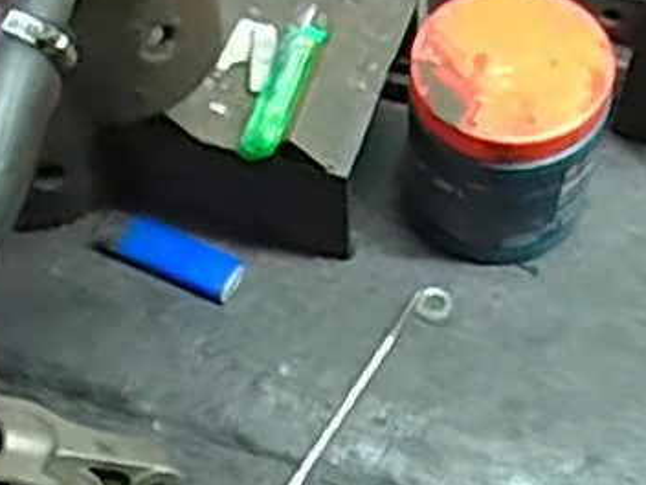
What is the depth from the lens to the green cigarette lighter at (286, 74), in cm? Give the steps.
Edges: (316, 6), (252, 162)
Real span across the view ≈ 8.0 cm
Apparent span = √((316 − 252)² + (162 − 6)²) = 169 px
Focal length ≈ 1230 px
Distance from the camera = focal length × real span / apparent span = 1230 × 8.0 / 169 = 58.2 cm
